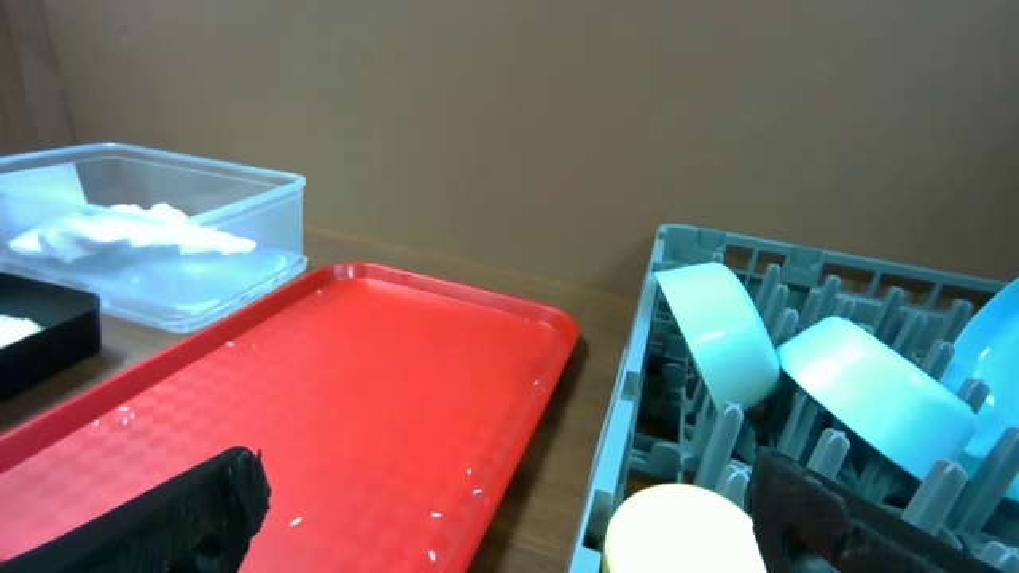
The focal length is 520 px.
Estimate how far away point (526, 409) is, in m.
0.41
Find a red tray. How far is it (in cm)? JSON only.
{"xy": [376, 376], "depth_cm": 43.3}
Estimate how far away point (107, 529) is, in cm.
6.2
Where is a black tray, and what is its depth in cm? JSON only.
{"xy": [80, 343], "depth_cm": 41.2}
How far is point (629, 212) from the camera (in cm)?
59.2
